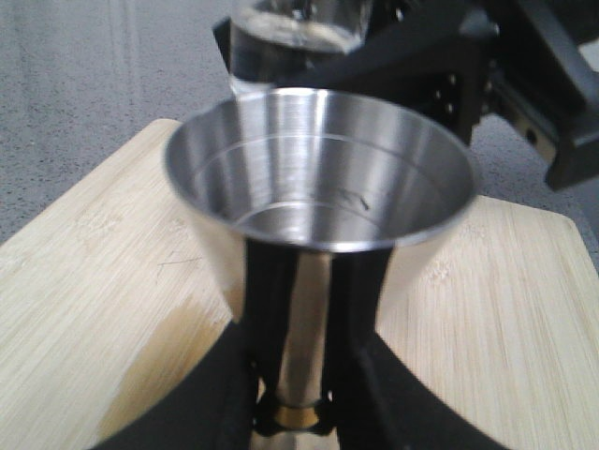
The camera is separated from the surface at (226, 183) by 8.1 cm.
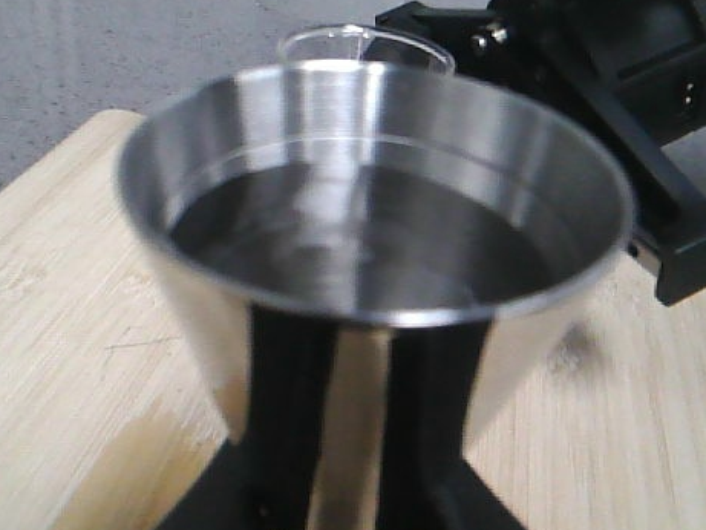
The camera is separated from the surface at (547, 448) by 20.1 cm.
